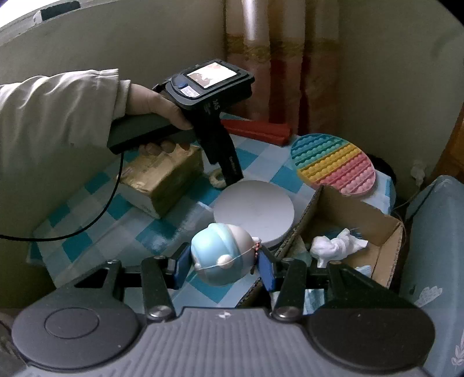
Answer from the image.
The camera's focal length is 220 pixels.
Query: I'm about to grab the round pale-blue plush toy at [223, 249]. How wide is it?
Result: 4.3 cm
Query: Now determine: the cardboard box at [153, 182] or the white soft toy at [324, 249], which is farther from the camera?
Result: the cardboard box
